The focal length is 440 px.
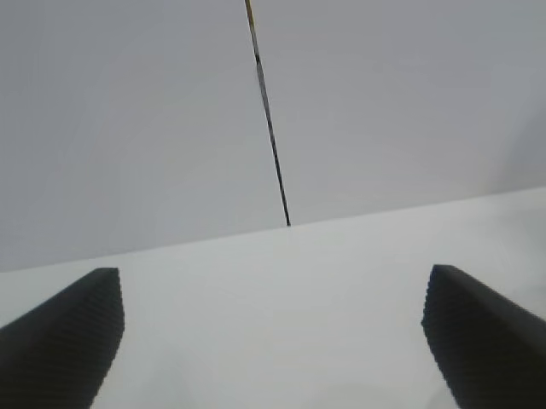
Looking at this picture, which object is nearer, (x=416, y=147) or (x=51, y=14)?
(x=51, y=14)

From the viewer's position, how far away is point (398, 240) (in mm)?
449

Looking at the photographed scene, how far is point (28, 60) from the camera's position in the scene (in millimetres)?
389

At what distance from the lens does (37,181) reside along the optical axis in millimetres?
456

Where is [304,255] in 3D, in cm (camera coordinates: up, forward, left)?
(-6.4, 45.4, -2.7)

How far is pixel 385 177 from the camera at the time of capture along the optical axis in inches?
18.73

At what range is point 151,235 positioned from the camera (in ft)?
1.65

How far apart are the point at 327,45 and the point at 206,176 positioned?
0.18 m

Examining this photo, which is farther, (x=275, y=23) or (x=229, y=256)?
(x=229, y=256)

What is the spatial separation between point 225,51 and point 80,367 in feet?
1.08

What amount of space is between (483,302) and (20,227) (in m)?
0.51

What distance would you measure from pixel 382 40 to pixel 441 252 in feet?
0.67

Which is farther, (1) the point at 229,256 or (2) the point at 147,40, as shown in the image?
(1) the point at 229,256

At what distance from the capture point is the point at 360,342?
0.34m

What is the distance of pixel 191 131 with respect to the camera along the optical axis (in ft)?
1.41

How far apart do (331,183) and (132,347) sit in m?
0.25

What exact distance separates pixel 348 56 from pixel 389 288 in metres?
0.21

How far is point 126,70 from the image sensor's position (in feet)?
1.30

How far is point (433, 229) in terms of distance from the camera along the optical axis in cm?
45.7

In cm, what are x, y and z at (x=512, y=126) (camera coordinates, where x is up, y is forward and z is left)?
(6.8, 45.0, -23.7)

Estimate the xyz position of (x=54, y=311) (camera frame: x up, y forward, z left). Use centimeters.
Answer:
(-2.5, 9.3, 4.7)
